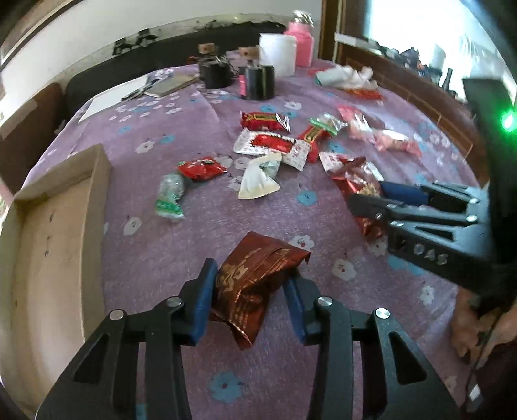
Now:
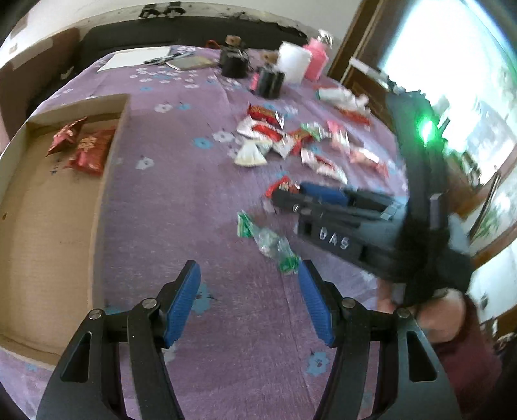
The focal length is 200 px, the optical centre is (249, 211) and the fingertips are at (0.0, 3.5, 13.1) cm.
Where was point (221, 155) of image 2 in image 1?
[221, 190]
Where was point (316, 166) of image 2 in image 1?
[342, 171]
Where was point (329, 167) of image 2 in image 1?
[358, 166]
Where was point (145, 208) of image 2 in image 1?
[141, 286]
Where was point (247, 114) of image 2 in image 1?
[242, 126]
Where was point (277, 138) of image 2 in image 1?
[285, 147]
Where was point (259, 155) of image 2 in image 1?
[268, 178]
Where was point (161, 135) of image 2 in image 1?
[146, 183]
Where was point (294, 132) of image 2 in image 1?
[304, 133]
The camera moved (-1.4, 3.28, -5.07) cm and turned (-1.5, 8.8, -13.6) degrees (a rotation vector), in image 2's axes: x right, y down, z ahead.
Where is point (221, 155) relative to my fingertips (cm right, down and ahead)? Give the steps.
Same point in image 1: (221, 190)
Lens distortion: small
With the camera's turn undone = (221, 190) rotated by (1.5, -8.8, 13.6) degrees = (196, 174)
Disparity in x = 196 − 221 = -25 px
Pixels from centre = 196 − 249 = -53 px
Depth = (focal length × move right − pixels from centre × move ahead) / disparity = (200 × (-1.4) − (-53) × (-5.07)) / (-25) = (-280 − 268.71) / (-25) = -548.71 / (-25) = 21.9 cm
Right of the camera ≈ -3.2 cm
Down from the camera ≈ -6.4 cm
Offset = (right, down, depth) − fingertips = (-3.2, -6.4, 21.9) − (0.0, 3.5, 13.1) = (-3.2, -9.9, 8.8) cm
Between the fingers? no
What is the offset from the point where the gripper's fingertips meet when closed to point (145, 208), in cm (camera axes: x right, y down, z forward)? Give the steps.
Same point in image 1: (141, 286)
Lens distortion: too large to triangulate
Depth ≈ 16.1 cm
Right of the camera ≈ -9.3 cm
Down from the camera ≈ -0.3 cm
Offset = (right, down, depth) − fingertips = (-9.3, -0.3, 16.1) − (0.0, 3.5, 13.1) = (-9.3, -3.8, 3.0) cm
Between the fingers? no
